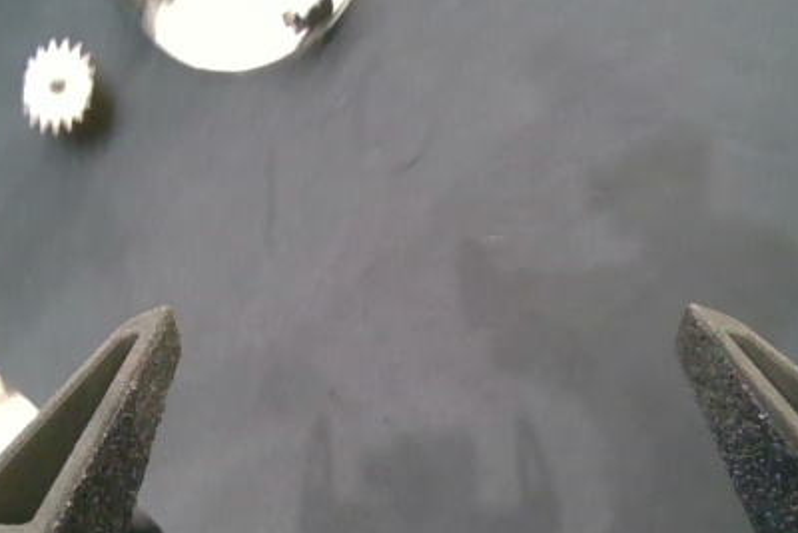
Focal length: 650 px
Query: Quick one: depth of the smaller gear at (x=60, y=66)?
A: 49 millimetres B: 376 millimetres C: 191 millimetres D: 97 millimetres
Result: B
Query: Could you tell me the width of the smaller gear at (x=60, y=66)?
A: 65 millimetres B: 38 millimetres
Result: B
